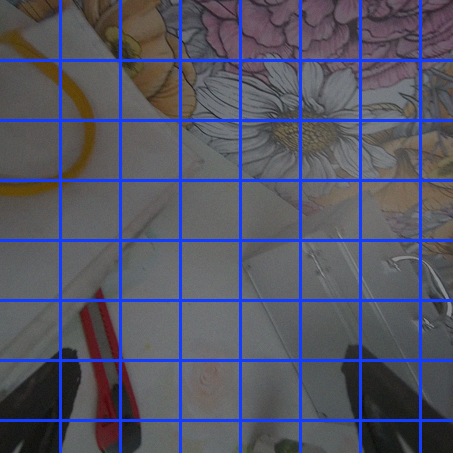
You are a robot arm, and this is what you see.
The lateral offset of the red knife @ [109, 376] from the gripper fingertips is four inches to the left.
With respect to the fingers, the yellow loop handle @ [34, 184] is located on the left.
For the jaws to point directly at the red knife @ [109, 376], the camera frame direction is down.
